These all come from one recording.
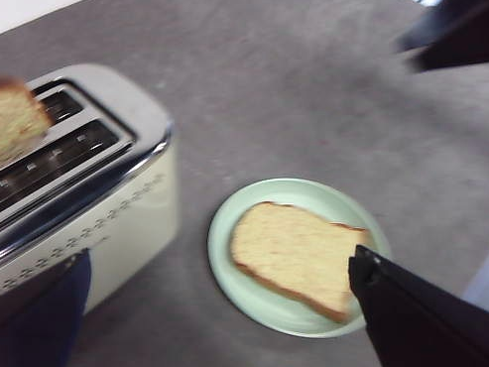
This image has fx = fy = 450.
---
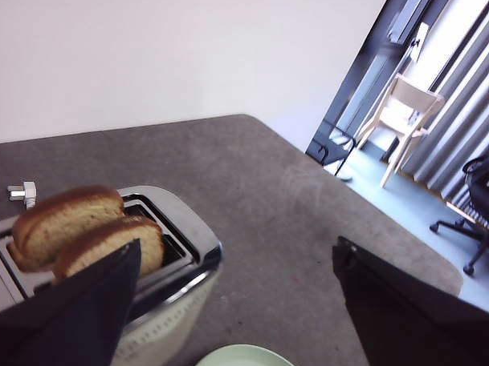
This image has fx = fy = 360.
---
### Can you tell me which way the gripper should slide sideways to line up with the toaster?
Left.

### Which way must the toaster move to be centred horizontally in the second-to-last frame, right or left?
Right.

